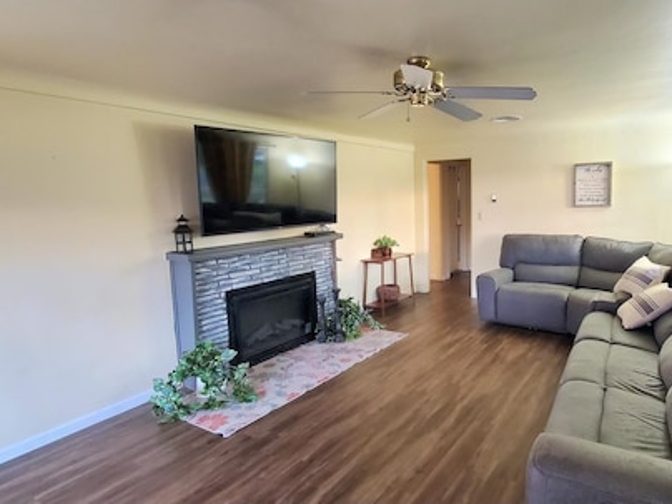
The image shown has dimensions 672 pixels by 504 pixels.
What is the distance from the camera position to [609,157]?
4501 millimetres

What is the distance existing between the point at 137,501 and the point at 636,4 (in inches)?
125

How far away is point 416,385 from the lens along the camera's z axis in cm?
326

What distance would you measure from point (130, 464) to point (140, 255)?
143 centimetres

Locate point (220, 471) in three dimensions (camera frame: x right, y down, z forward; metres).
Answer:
(-0.60, 1.18, 2.47)

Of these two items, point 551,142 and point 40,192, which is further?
point 551,142

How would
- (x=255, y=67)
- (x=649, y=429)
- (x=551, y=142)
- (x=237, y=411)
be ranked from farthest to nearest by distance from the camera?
(x=551, y=142)
(x=237, y=411)
(x=255, y=67)
(x=649, y=429)

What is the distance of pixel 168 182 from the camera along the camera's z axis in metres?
3.56

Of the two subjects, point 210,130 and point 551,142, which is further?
point 551,142

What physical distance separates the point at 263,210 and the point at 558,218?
350cm

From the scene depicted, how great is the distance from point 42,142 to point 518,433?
3.38 m

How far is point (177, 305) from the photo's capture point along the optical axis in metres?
3.60

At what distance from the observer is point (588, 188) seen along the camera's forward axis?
469 centimetres

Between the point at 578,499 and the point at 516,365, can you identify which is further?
the point at 516,365

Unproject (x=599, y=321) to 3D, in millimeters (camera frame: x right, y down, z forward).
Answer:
(2061, 548, 3086)

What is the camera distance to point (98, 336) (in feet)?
10.6

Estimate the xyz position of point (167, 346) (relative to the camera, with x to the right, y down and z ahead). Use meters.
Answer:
(-1.26, 0.73, 3.62)

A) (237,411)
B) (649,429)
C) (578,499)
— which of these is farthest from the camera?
(237,411)

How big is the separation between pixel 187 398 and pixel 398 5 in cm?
296

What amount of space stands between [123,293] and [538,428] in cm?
295

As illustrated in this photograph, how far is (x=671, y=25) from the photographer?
1.73m

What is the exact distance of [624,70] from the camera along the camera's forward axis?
2.45 metres

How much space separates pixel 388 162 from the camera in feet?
19.1
